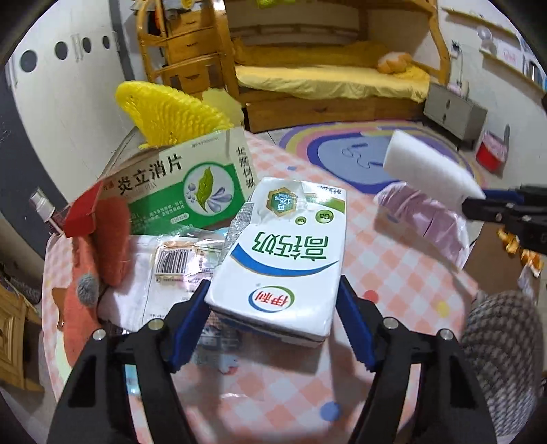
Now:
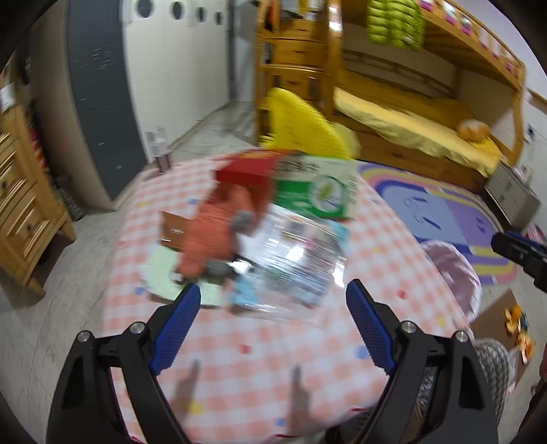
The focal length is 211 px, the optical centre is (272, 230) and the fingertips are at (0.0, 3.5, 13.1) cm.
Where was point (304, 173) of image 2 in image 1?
[169, 174]
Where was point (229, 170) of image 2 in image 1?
[68, 220]
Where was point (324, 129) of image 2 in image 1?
[183, 105]
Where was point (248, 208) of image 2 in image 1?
[89, 267]
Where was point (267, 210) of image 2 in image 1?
[136, 249]
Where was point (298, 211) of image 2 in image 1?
[176, 231]
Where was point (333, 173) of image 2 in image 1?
[208, 155]
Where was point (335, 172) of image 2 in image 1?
[210, 154]
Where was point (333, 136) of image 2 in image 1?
[198, 108]
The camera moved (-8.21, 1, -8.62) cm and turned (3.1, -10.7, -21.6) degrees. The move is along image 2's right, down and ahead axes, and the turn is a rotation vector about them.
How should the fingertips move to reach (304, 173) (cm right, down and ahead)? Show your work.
Same point in image 1: (169, 174)
Lens distortion: too large to triangulate
Depth: about 26.8 cm
Right of the camera: about 4.2 cm
Down from the camera: about -7.6 cm
Offset = (right, down, depth) - fingertips = (4.2, -7.6, 26.8) - (0.0, 3.5, 13.1) = (4.2, -11.1, 13.7) cm
Between the fingers? no
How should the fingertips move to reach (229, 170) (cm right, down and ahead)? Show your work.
Same point in image 1: (68, 220)
Lens distortion: too large to triangulate
Depth: about 22.5 cm
Right of the camera: about -4.8 cm
Down from the camera: about -6.8 cm
Offset = (right, down, depth) - fingertips = (-4.8, -6.8, 22.5) - (0.0, 3.5, 13.1) = (-4.8, -10.3, 9.4) cm
Between the fingers? no
